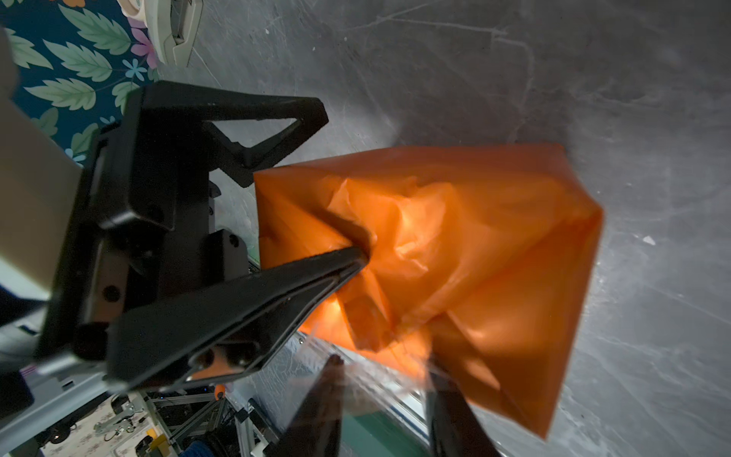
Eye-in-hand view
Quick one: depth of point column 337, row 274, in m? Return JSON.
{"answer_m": 0.100}
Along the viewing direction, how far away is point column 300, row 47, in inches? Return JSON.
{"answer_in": 9.9}
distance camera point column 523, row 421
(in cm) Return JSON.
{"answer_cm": 7.9}
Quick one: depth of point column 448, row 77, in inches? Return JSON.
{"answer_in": 7.3}
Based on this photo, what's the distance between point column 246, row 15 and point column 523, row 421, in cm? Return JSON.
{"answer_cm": 38.9}
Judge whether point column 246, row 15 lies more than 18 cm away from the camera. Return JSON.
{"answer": true}
